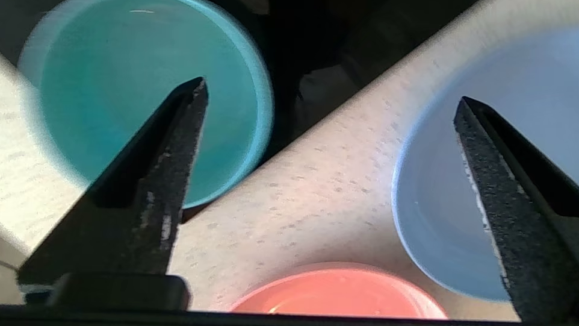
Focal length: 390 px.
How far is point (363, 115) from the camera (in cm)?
25.4
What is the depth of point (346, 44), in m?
0.236
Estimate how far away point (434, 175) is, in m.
0.271
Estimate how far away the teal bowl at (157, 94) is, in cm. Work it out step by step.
Real size ≈ 15.5 cm
Endpoints: (17, 64), (273, 119)
Size in the image = √((273 - 17)² + (119 - 64)²) = 262 px
Distance from the camera = focal length · real size / size in the image = 390 · 15.5 / 262 = 23.1 cm
